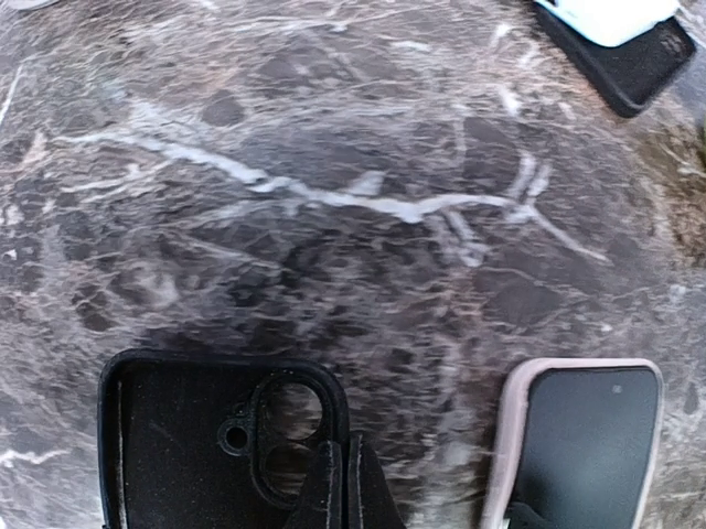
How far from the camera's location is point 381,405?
0.370 feet

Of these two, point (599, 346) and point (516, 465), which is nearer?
point (516, 465)

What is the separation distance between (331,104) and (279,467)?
4.90 inches

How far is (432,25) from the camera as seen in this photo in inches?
5.53

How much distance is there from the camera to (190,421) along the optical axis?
0.333 ft

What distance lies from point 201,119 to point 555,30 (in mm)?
169

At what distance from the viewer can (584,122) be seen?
0.457ft

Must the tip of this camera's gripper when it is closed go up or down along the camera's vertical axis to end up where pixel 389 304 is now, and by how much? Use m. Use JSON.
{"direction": "up", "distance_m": 0.040}

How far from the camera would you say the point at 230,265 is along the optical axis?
0.116m

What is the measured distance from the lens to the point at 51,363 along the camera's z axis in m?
0.105

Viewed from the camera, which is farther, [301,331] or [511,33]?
[511,33]

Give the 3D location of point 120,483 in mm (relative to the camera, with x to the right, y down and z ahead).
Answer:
(-74, 73, 97)

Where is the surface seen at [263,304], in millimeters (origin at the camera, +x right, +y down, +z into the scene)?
(-25, 12, 115)

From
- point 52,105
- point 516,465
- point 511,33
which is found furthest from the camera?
point 511,33

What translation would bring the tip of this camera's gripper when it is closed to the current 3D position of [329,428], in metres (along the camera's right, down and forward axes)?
(-0.004, -0.004, 0.011)

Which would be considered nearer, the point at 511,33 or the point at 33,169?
the point at 33,169

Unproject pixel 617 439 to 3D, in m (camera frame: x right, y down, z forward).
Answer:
(0.100, 0.064, 0.103)

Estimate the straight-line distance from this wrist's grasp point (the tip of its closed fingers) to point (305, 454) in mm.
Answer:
18

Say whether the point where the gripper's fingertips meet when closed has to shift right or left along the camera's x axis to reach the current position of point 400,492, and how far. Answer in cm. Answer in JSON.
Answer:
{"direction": "right", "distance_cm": 1.9}

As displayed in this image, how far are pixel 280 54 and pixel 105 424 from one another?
5.85 inches

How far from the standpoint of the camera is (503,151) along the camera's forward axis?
0.432ft

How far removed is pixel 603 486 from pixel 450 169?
13.3cm

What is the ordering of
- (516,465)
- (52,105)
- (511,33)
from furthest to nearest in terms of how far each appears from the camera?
(511,33), (52,105), (516,465)

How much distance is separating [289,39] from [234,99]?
36 mm

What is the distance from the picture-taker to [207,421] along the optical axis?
10.2 centimetres

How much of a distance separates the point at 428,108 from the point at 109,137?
0.122 meters

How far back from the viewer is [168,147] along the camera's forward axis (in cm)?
12.1
